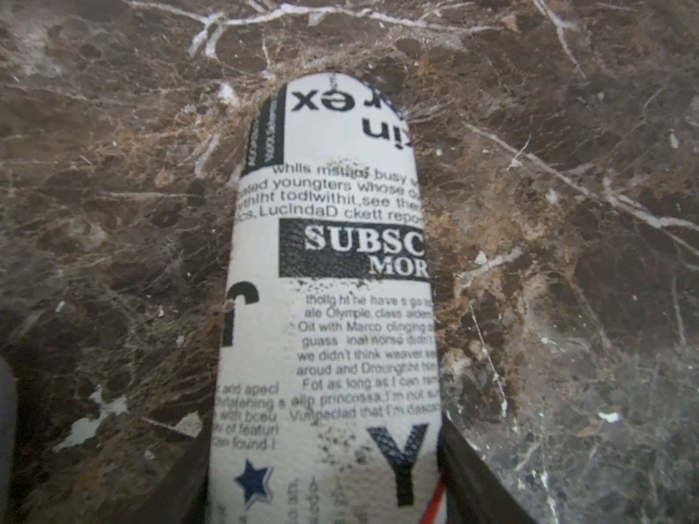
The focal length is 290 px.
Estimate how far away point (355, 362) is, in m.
0.071
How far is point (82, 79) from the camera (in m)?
0.141
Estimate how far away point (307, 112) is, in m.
0.098
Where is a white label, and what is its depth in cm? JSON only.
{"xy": [327, 411], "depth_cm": 6.7}
